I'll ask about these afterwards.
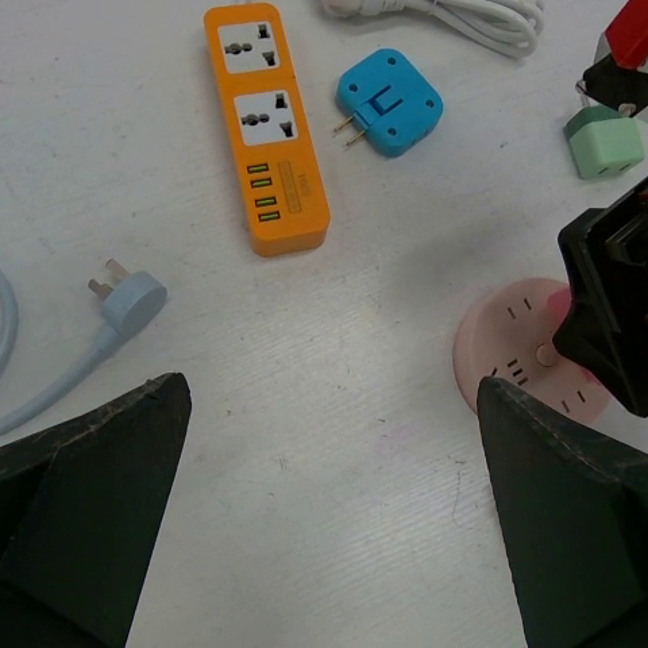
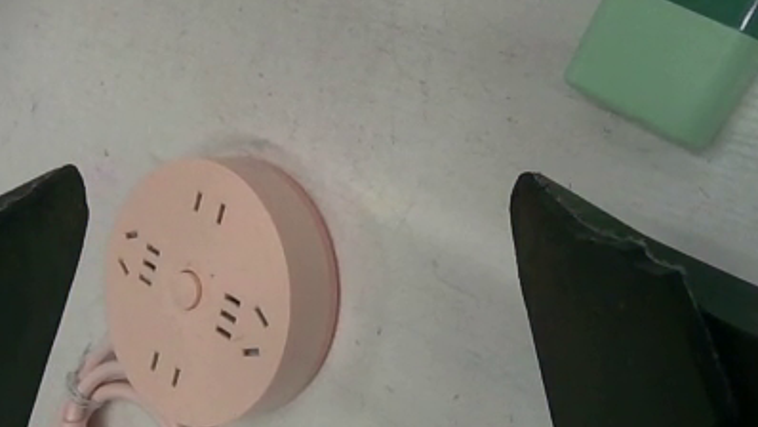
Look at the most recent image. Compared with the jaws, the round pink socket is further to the left in the image.
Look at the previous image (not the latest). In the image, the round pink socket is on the right.
